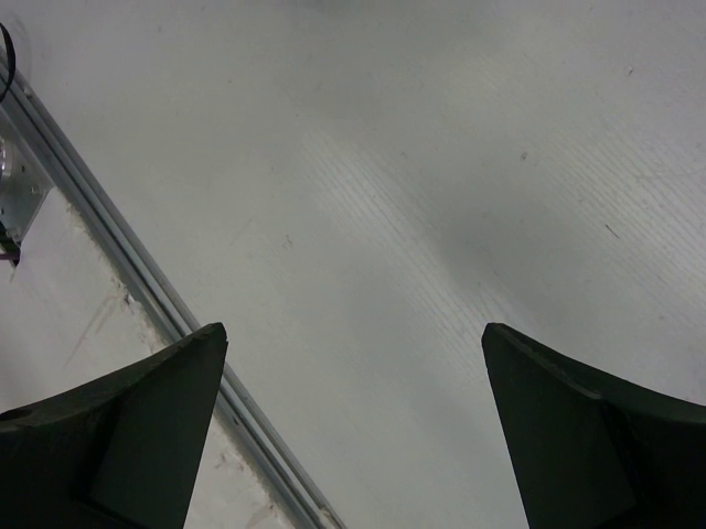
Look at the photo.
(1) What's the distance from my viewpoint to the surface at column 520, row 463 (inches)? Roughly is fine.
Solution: 5 in
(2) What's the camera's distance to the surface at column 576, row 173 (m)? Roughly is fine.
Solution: 0.24 m
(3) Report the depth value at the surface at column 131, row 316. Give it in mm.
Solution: 393 mm
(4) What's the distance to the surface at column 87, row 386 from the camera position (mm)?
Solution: 93 mm
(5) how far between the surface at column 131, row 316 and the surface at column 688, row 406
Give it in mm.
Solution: 414 mm
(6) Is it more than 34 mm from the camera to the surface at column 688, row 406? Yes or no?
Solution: yes
